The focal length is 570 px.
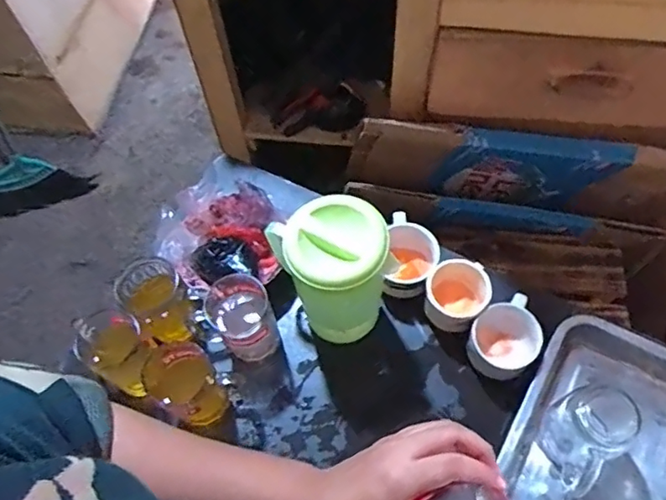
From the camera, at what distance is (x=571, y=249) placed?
96.5cm

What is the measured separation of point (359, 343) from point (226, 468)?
35.5cm

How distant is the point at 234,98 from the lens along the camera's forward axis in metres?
0.91

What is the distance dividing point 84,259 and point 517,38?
4.786ft

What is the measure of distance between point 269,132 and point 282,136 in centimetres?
2.2

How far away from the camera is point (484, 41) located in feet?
2.43

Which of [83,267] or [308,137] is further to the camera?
[83,267]

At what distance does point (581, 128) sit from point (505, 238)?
219mm

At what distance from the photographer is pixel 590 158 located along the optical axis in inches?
31.34

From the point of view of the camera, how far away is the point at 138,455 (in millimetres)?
416

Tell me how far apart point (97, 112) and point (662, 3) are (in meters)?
1.99

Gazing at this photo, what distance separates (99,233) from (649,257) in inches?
61.46

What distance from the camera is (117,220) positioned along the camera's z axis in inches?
71.95

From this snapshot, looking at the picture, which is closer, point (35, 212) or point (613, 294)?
point (613, 294)

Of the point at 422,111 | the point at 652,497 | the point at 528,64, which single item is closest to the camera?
the point at 652,497

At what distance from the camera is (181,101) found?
2.05 meters

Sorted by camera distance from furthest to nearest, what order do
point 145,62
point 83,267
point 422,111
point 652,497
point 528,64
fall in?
1. point 145,62
2. point 83,267
3. point 422,111
4. point 528,64
5. point 652,497

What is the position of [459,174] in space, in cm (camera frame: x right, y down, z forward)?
(20.6, -12.2, 92.8)

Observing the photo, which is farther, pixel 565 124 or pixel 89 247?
pixel 89 247

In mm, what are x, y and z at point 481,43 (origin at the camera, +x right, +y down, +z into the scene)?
(193, -268, 742)

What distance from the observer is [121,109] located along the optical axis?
6.212 feet

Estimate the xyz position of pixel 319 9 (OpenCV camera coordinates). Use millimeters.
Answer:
(-21, -368, 879)

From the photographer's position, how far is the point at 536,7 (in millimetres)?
691
